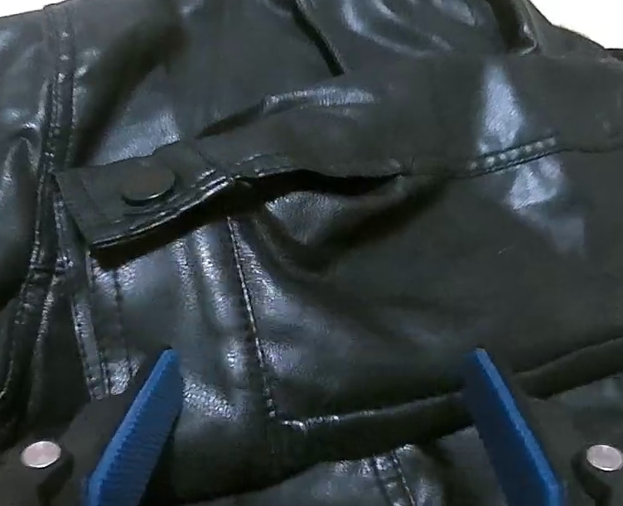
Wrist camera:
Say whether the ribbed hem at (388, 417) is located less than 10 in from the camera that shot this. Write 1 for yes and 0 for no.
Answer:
1
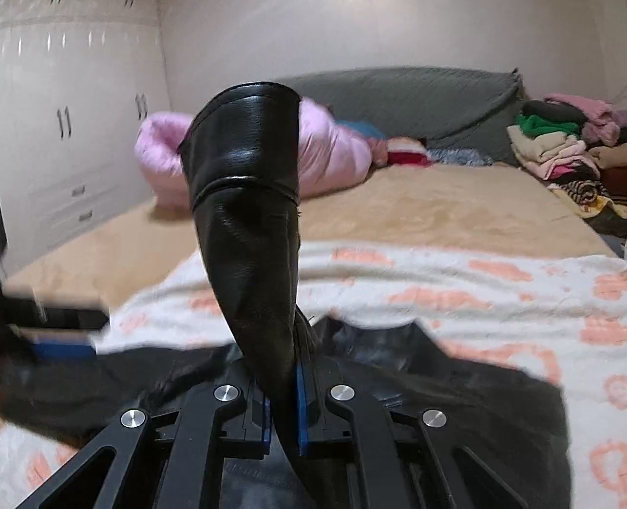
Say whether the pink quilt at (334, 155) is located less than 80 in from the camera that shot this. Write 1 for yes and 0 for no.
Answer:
1
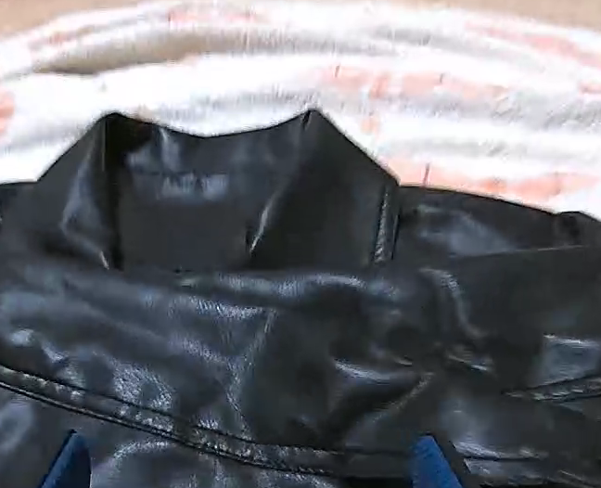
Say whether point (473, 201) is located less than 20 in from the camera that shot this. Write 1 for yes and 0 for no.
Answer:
1
